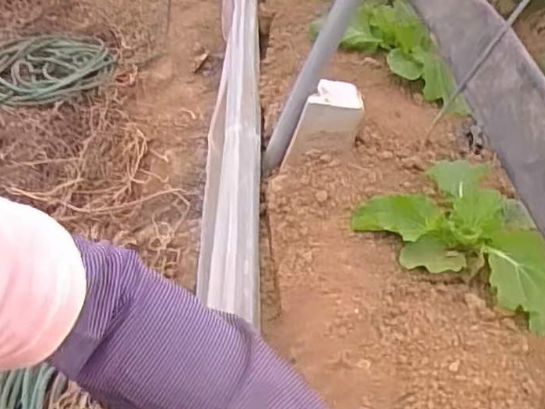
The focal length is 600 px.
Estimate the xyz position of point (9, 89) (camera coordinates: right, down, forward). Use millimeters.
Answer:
(-611, -266, 1389)

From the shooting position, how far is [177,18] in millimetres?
1779

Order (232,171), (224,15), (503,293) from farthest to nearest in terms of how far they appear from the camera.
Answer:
(224,15)
(232,171)
(503,293)

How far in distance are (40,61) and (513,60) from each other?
1118 mm

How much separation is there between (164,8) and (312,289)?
1.325 meters

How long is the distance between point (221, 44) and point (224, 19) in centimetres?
12.5

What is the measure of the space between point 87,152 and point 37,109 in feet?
0.699

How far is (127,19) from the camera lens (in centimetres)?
173.2

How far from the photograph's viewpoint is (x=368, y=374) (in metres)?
0.634

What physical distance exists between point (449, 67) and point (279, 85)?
298 mm

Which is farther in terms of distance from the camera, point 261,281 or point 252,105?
point 252,105

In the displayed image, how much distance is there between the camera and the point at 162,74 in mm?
1515

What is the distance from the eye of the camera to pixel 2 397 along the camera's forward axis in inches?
31.40

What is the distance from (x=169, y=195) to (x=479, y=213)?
0.575 m

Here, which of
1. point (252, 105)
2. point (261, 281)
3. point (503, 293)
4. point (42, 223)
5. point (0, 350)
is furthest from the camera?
point (252, 105)

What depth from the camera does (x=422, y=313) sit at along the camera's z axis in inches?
27.08

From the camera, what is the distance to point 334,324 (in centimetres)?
69.0

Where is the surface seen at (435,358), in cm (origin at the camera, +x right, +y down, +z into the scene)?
(17.3, 16.3, 64.6)

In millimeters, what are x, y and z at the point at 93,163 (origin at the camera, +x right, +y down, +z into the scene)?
(-360, -82, 1207)

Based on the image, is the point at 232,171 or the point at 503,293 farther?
the point at 232,171

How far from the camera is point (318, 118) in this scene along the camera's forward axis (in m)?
0.889

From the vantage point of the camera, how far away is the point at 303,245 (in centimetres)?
79.3

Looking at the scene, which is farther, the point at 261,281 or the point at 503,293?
the point at 261,281
